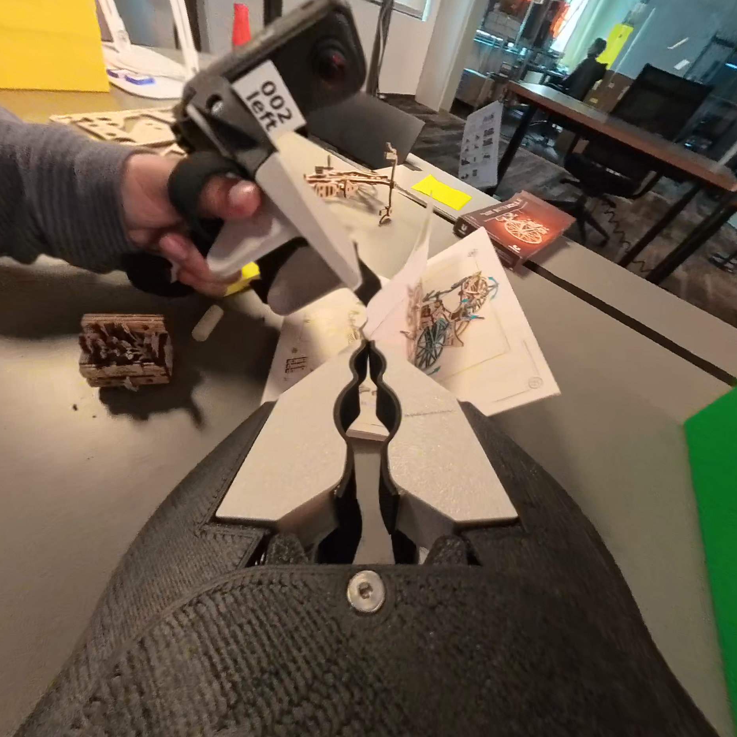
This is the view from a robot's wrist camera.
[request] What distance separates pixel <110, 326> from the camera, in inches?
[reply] 6.3 in
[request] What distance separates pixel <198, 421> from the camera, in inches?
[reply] 6.7 in
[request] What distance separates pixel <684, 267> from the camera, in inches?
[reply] 110.5 in
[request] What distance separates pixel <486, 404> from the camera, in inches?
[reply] 6.5 in
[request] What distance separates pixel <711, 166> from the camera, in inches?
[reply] 64.4 in
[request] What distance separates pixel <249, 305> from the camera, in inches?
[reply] 9.3 in
